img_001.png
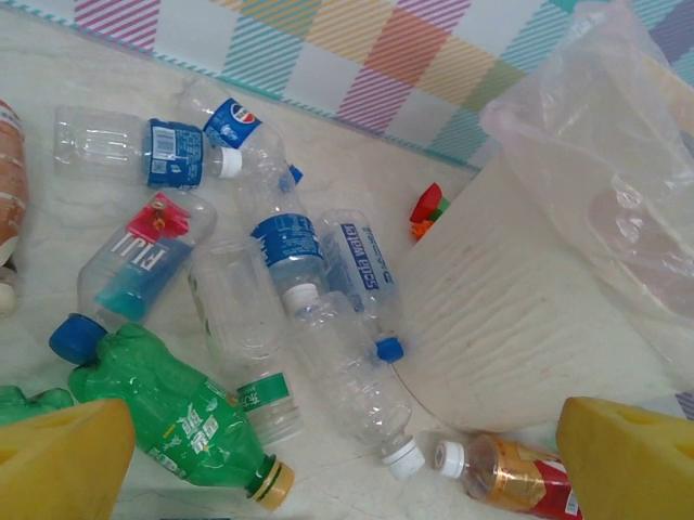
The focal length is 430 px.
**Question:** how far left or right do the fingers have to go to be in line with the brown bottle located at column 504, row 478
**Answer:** right by 14.1 centimeters

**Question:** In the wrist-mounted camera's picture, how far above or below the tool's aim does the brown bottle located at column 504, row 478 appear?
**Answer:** down by 25.6 centimeters

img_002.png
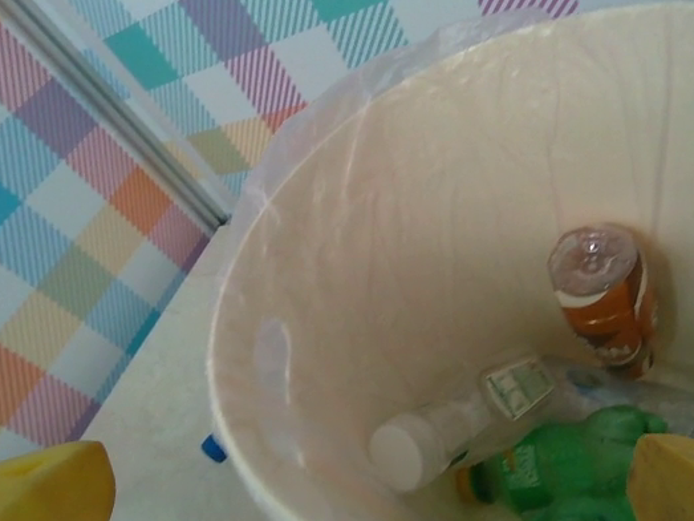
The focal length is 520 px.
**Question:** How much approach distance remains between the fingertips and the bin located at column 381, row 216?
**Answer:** 24.4 centimeters

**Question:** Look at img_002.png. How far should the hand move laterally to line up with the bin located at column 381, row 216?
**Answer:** right by 1.0 centimeters

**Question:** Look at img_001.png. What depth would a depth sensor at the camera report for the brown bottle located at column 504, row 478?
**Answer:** 36.4 centimeters

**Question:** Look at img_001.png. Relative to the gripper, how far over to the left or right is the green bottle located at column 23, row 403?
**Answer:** left by 18.5 centimeters

